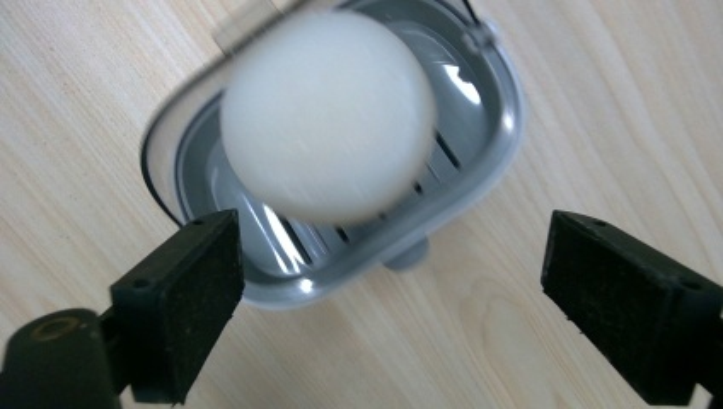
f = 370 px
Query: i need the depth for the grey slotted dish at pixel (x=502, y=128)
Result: 13.7 cm.
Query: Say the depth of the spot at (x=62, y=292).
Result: 18.8 cm.
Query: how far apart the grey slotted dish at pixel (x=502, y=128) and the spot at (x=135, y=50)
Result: 16.4 cm.
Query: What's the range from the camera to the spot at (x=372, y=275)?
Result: 18.7 cm.
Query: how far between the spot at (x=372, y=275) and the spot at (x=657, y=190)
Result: 14.6 cm.
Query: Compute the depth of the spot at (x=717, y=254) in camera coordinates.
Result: 18.7 cm.
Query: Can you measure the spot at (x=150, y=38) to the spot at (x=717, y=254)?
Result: 29.5 cm.
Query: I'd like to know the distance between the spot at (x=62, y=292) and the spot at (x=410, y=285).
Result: 17.8 cm.
